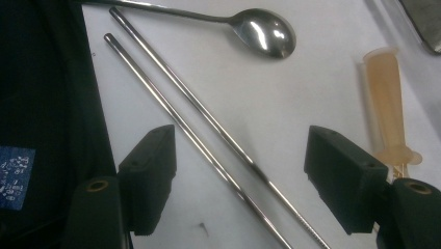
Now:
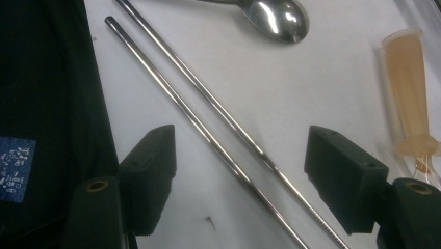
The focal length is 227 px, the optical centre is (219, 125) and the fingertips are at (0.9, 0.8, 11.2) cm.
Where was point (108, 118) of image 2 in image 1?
[107, 130]
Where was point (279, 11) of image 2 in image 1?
[268, 29]
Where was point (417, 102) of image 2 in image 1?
[394, 114]
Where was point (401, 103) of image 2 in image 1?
[380, 115]
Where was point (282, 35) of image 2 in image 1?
[271, 52]
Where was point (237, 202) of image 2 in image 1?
[228, 208]
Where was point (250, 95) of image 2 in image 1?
[240, 108]
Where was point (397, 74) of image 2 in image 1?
[377, 88]
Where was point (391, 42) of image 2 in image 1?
[371, 58]
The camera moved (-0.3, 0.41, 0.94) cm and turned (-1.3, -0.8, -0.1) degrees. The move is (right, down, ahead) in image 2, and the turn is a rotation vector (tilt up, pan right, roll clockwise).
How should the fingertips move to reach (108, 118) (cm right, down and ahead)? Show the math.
In image 1: (107, 130)
Lens distortion: small
Without the rotation = (107, 130) rotated by (1.3, 0.8, 0.1) degrees = (111, 125)
Disparity in y = 125 - 118 = 7 px, too small to triangulate
Depth ≈ 15.1 cm
Right of the camera = (x - centre x) × depth / focal length = (108 - 219) × 15.1 / 227 = -7.4 cm
Down from the camera = (y - centre y) × depth / focal length = (118 - 125) × 15.1 / 227 = -0.5 cm
From the fingertips = (right, down, depth) - fingertips = (-7.4, -0.5, 15.1) - (0.9, 0.8, 11.2) = (-8.3, -1.3, 3.9) cm
Between the fingers? no
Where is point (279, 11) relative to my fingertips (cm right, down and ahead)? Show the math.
In image 1: (268, 29)
Lens distortion: small
Without the rotation = (268, 29) rotated by (1.3, 0.8, 0.1) degrees = (272, 23)
Disparity in y = 23 - 11 = 12 px
Pixels from centre = 23 - 125 = -102 px
Depth = (focal length × move down - pixels from centre × move ahead) / disparity = (227 × 0.41 - (-102) × 0.94) / 12 = (93.07 - (-95.88)) / 12 = 188.95 / 12 = 15.7 cm
Right of the camera = (x - centre x) × depth / focal length = (279 - 219) × 15.7 / 227 = 4.1 cm
Down from the camera = (y - centre y) × depth / focal length = (11 - 125) × 15.7 / 227 = -7.9 cm
From the fingertips = (right, down, depth) - fingertips = (4.1, -7.9, 15.7) - (0.9, 0.8, 11.2) = (3.2, -8.7, 4.5) cm
Between the fingers? no
